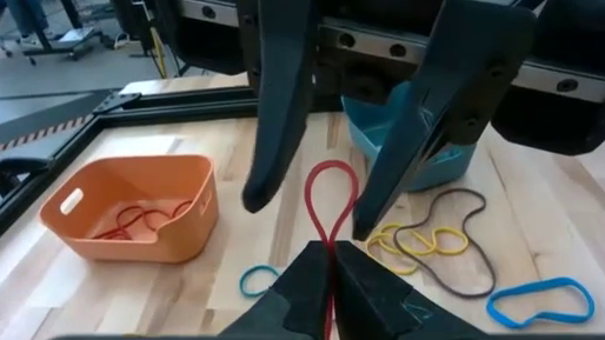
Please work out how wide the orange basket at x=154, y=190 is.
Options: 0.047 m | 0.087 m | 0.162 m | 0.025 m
0.162 m
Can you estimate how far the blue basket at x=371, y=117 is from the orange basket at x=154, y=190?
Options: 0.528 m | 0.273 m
0.273 m
